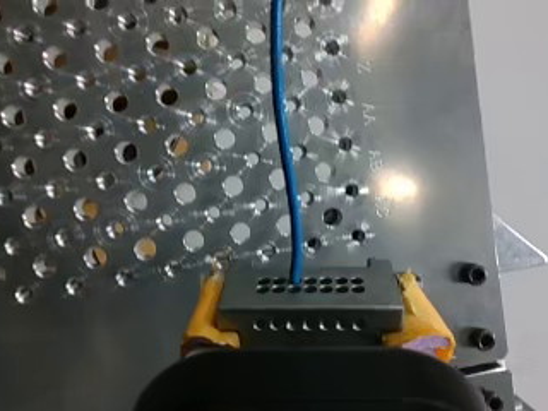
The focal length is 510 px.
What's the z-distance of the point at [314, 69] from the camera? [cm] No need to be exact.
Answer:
approximately 22cm
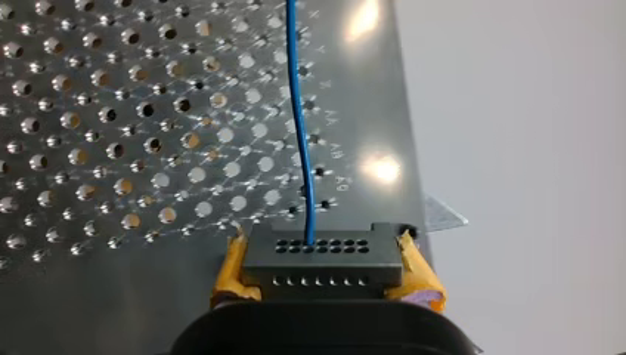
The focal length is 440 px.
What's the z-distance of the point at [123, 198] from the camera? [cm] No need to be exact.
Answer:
approximately 25cm
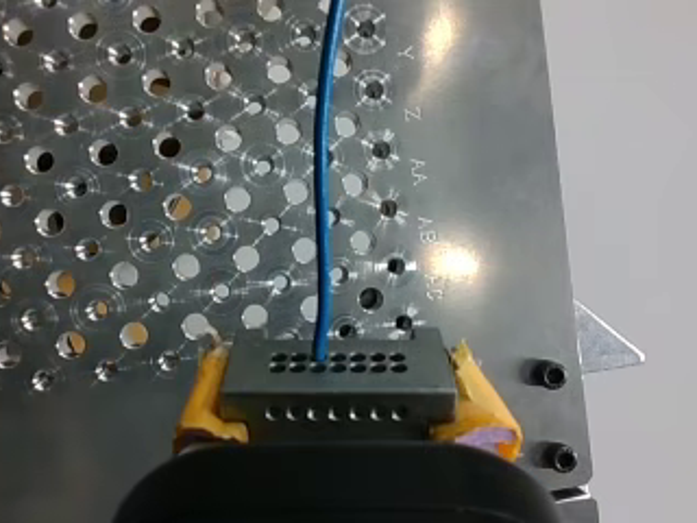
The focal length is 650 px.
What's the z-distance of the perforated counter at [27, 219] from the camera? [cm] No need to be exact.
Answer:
approximately 21cm
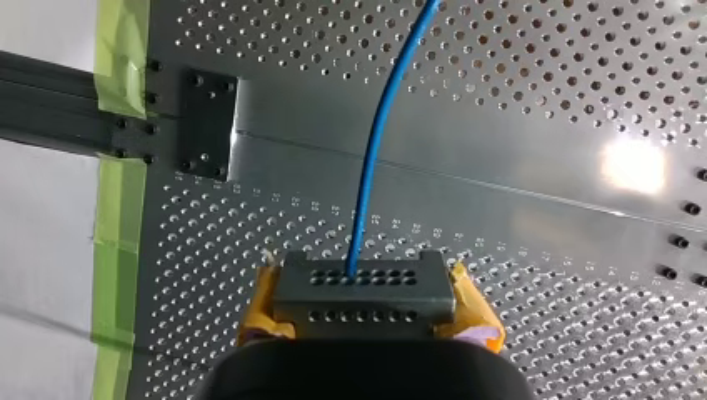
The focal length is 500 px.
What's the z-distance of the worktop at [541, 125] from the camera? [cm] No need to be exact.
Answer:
approximately 44cm
